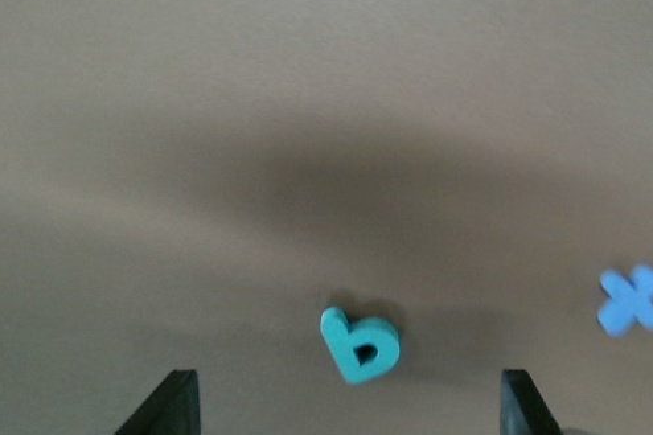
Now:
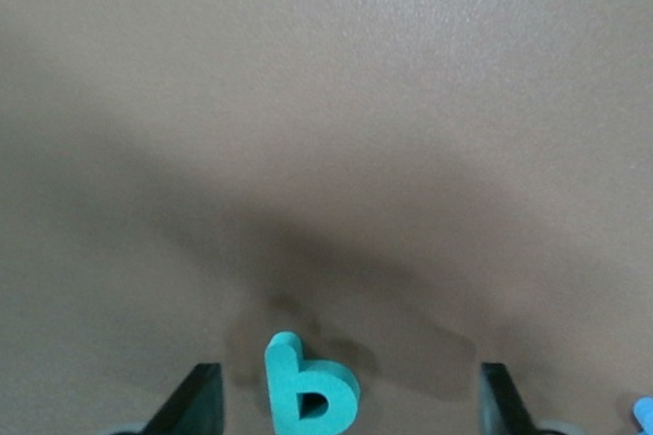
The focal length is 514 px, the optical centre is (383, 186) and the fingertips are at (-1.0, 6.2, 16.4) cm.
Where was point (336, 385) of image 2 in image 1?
[379, 334]
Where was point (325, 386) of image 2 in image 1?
[371, 338]
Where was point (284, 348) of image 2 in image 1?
[333, 320]
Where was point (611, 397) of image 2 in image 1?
[583, 280]
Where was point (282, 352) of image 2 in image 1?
[332, 323]
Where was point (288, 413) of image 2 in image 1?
[349, 363]
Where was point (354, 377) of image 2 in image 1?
[391, 325]
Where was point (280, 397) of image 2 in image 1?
[340, 354]
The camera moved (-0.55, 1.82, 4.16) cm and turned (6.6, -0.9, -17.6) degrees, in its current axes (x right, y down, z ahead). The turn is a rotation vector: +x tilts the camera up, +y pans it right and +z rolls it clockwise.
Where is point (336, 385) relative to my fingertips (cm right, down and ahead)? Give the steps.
Match in image 1: (379, 334)
Lens distortion: small
Without the rotation = (379, 334) rotated by (-6.6, 0.9, 17.6) degrees = (331, 392)
Shift in y = 392 - 385 = 7 px, too small to triangulate
Depth by eye ≈ 15.0 cm
Right of the camera = (x - centre x) * depth / focal length = (336 - 383) * 15.0 / 514 = -1.4 cm
Down from the camera = (y - centre y) * depth / focal length = (385 - 186) * 15.0 / 514 = 5.8 cm
From the fingertips = (right, down, depth) - fingertips = (-1.4, 5.8, 15.0) - (-1.0, 6.2, 16.4) = (-0.4, -0.4, -1.4) cm
Between the fingers? yes
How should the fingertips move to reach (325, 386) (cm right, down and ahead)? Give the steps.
Match in image 1: (371, 338)
Lens distortion: small
Without the rotation = (371, 338) rotated by (-6.6, 0.9, 17.6) degrees = (322, 394)
Shift in y = 394 - 386 = 8 px, too small to triangulate
Depth by eye ≈ 15.0 cm
Right of the camera = (x - centre x) * depth / focal length = (325 - 383) * 15.0 / 514 = -1.7 cm
Down from the camera = (y - centre y) * depth / focal length = (386 - 186) * 15.0 / 514 = 5.8 cm
From the fingertips = (right, down, depth) - fingertips = (-1.7, 5.8, 15.0) - (-1.0, 6.2, 16.4) = (-0.7, -0.4, -1.4) cm
Between the fingers? yes
